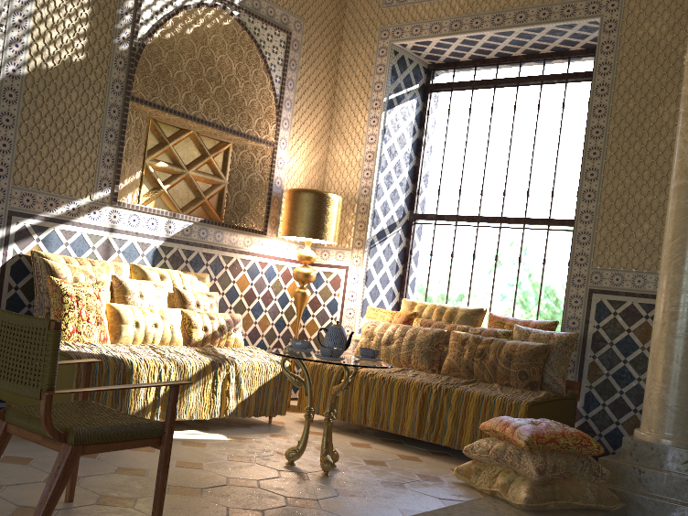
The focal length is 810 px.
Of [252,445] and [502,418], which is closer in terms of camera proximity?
[502,418]

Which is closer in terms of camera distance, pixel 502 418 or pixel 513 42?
pixel 502 418

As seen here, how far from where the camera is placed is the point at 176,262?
935cm

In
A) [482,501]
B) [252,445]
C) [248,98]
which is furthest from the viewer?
[248,98]

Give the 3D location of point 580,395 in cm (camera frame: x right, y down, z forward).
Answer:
(258, 151, 892)

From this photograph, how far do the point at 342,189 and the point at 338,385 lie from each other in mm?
4939

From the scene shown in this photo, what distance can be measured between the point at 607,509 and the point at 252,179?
5854 mm

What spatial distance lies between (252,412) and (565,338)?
3.42 m

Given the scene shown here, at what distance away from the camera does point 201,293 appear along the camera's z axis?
9100 millimetres

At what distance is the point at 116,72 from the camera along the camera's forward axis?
853 centimetres

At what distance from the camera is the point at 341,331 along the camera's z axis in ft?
22.9

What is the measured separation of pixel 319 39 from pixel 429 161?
2.37 meters

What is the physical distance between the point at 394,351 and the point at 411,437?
1.01 metres

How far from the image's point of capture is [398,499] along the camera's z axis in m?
6.27

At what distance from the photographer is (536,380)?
27.9 ft

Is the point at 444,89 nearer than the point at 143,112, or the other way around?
the point at 143,112

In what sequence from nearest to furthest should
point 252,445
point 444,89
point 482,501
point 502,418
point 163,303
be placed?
point 482,501 < point 502,418 < point 252,445 < point 163,303 < point 444,89

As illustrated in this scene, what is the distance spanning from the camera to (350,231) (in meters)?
11.0

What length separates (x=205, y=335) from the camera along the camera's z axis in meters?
8.69

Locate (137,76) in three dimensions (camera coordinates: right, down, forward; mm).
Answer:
(-2231, -1960, 8752)

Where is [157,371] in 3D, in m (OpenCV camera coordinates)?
(-1.75, 1.07, 7.51)

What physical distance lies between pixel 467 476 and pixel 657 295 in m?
2.55

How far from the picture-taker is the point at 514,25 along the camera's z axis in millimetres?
9933
